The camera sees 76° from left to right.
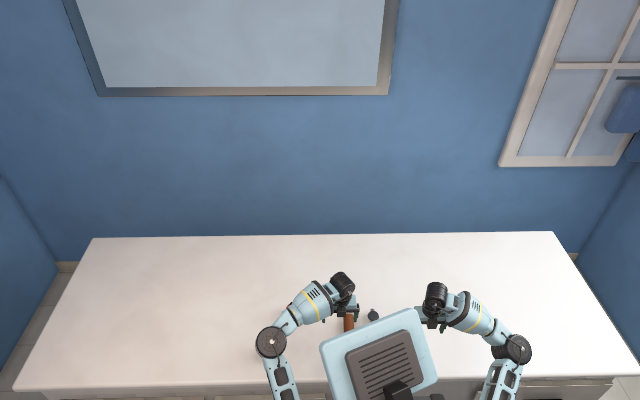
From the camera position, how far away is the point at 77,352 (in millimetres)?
1637

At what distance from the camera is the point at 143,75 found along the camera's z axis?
6.762 ft

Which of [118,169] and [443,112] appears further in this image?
[118,169]

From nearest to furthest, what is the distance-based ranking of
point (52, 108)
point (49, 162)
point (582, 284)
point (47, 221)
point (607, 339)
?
point (607, 339) → point (582, 284) → point (52, 108) → point (49, 162) → point (47, 221)

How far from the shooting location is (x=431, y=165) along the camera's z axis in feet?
8.472

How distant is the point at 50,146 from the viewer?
2.411 meters

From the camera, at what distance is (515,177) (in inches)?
104.95

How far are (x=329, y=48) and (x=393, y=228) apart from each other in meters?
1.422

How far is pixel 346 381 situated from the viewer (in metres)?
1.111

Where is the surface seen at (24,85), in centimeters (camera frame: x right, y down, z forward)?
(-156.5, -60.6, 216.1)

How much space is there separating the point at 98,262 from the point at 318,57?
1.477 metres

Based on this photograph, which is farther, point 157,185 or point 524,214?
point 524,214

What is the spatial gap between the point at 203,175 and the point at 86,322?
1.111 metres

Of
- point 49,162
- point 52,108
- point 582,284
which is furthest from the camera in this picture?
point 49,162

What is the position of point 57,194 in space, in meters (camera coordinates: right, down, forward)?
(-1.704, -0.036, 2.649)

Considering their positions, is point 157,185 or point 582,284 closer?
point 582,284

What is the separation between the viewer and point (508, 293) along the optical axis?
73.72 inches

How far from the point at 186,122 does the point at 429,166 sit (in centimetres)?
149.8

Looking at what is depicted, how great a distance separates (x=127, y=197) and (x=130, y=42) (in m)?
1.098

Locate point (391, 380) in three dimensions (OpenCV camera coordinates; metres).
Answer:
(0.197, 0.498, 1.125)

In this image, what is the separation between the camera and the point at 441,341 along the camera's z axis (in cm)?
168.7

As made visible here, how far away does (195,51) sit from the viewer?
1.989 meters

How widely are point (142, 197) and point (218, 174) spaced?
0.556m
